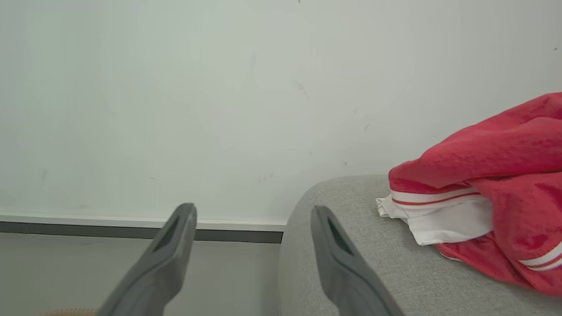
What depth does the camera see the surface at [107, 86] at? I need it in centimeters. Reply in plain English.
I'd estimate 62.7 centimetres.
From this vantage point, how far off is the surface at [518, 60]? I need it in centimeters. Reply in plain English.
66.0 centimetres.
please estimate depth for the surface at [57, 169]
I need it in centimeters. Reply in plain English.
I'd say 69.4 centimetres.
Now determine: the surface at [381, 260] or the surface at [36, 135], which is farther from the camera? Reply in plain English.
Looks like the surface at [36, 135].
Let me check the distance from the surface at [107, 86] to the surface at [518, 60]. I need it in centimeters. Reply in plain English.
Looks like 87.9 centimetres.
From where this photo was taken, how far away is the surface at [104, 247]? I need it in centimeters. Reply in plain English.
It's roughly 74.7 centimetres from the lens.
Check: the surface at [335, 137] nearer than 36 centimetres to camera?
no
